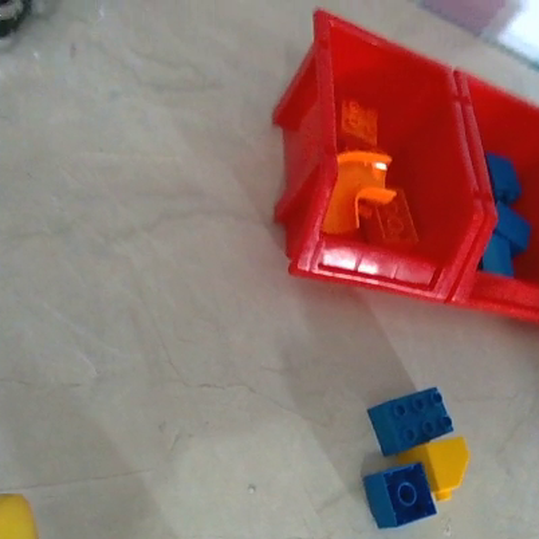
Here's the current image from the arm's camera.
Operator: If this photo were rotated a quarter turn anticlockwise, which part would the small blue brick seen at (398, 492) end up in, top or bottom?
Robot: Top
Operator: Would a gripper starting at the left edge of the image have more or less risk of hitting the red plastic bin seen at (428, 133) than one at the right edge?
Robot: Less
